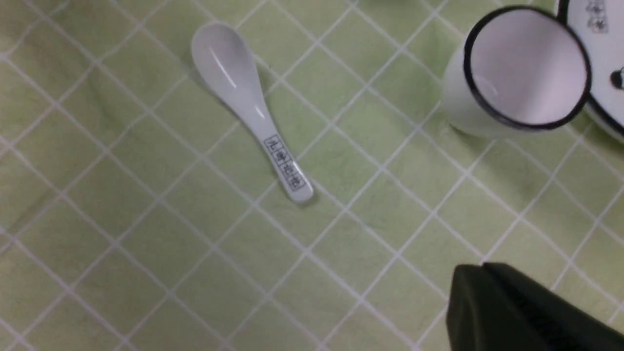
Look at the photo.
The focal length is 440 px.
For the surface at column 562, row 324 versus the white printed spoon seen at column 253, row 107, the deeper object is the white printed spoon seen at column 253, row 107.
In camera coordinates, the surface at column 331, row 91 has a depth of 322 millimetres.
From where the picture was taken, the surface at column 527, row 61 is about 272 millimetres away.
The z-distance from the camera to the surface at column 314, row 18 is 330 millimetres.
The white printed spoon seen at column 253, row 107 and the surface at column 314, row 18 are 87 millimetres apart.
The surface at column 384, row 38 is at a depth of 330 millimetres.
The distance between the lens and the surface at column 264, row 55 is 324 millimetres.
